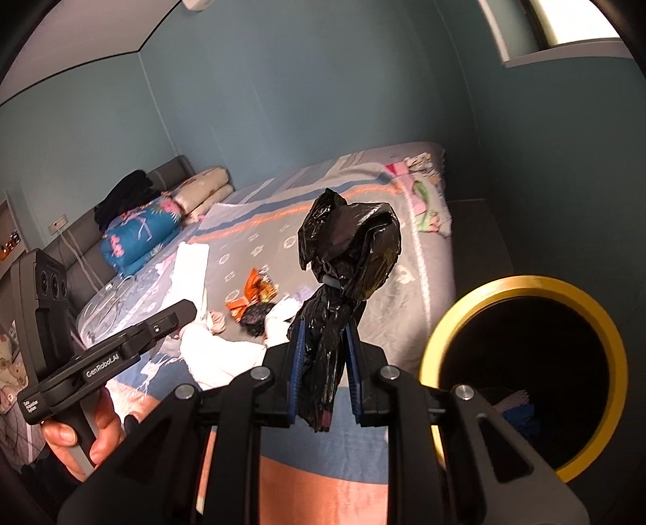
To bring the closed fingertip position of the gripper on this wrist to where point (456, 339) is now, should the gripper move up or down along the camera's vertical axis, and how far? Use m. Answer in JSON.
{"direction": "down", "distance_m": 0.061}

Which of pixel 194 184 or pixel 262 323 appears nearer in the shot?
pixel 262 323

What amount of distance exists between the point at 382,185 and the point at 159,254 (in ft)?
4.949

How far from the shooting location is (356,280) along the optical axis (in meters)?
0.111

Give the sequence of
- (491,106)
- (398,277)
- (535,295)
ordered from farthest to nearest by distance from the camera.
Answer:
(491,106)
(398,277)
(535,295)

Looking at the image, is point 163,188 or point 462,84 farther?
point 163,188

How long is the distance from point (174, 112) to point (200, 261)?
8.966 feet

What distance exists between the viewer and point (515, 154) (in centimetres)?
65.9

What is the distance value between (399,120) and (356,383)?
5.592 ft

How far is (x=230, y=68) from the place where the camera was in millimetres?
1460

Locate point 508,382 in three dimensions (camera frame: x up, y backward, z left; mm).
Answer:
(-189, -275, -288)

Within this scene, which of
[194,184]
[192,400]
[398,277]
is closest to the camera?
[192,400]

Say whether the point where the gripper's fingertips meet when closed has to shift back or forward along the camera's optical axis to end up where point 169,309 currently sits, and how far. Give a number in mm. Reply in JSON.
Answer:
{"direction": "forward", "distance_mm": 29}

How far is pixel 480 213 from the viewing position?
1.353 metres

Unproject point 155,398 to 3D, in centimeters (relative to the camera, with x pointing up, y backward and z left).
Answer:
(-29.1, -37.3, 36.0)

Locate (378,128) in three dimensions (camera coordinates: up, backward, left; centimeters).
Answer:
(90.2, -148.3, -36.0)

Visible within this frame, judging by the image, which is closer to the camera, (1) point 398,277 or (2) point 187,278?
(2) point 187,278

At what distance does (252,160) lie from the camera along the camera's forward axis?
6.511ft

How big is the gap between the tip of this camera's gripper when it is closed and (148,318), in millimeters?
129

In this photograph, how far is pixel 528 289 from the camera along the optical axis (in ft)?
0.814

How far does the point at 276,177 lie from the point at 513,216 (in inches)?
66.49

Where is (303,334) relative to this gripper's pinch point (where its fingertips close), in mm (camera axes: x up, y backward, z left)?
(4, 20, 11)

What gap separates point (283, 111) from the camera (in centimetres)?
161.6

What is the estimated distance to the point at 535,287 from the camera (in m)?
0.242

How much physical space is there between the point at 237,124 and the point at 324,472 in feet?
7.410

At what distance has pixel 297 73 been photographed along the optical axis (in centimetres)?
138.6

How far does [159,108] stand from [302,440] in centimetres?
310.7
